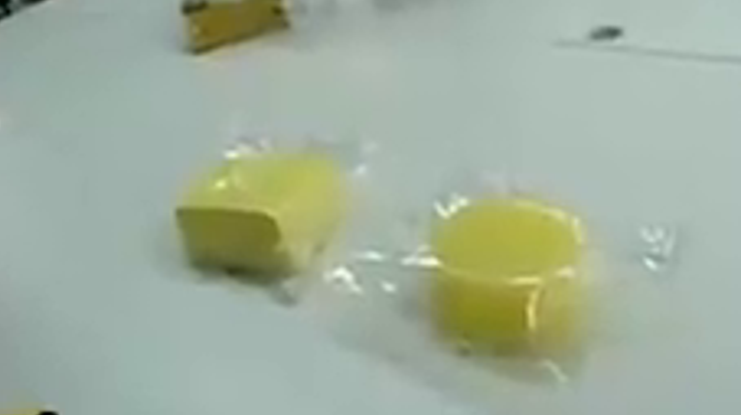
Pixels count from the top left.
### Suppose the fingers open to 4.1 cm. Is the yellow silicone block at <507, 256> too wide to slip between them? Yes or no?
yes

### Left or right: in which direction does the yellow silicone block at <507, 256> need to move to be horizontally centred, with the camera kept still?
left

